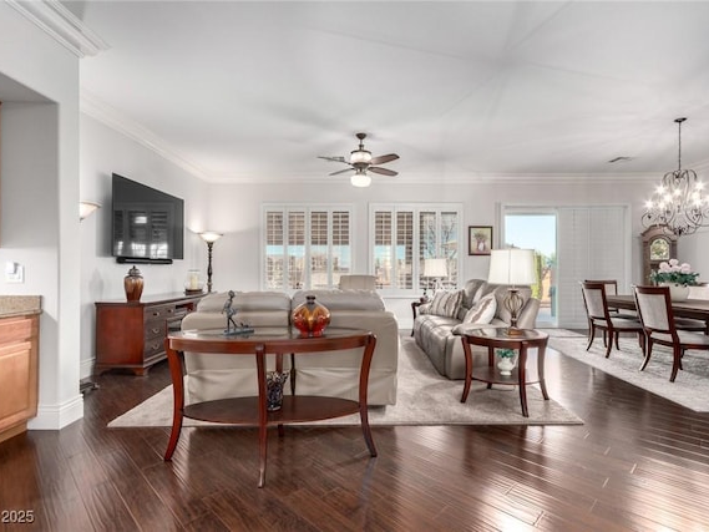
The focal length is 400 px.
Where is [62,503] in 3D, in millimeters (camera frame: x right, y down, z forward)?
(-1385, 1132, 1927)

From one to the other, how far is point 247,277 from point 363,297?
4842mm

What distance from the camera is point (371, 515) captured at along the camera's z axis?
71.4 inches

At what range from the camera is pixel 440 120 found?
4.68 meters

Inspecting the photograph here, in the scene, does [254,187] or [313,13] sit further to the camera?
[254,187]

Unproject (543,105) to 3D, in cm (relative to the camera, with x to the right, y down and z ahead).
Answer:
(203, -172, 422)

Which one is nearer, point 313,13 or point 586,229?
point 313,13

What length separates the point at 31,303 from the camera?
2.82 metres

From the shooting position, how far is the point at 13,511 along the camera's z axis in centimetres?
186

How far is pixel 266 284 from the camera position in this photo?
24.8 ft

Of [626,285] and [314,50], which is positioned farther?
[626,285]

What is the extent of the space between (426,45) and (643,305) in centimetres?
353

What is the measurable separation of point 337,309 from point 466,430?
1.27 metres

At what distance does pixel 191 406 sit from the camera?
2486 mm

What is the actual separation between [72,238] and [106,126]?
2189 mm

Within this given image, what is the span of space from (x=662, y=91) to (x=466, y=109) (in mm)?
1843

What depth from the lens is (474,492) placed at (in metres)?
1.99

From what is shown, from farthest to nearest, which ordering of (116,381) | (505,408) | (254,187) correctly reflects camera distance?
1. (254,187)
2. (116,381)
3. (505,408)

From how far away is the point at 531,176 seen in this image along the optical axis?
7296mm

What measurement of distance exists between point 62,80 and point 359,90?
2.38m

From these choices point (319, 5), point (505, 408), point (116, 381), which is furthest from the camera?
point (116, 381)

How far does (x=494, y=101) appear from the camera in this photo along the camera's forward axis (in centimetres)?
415

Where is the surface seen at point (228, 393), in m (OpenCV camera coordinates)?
(-0.92, 0.94, 2.96)
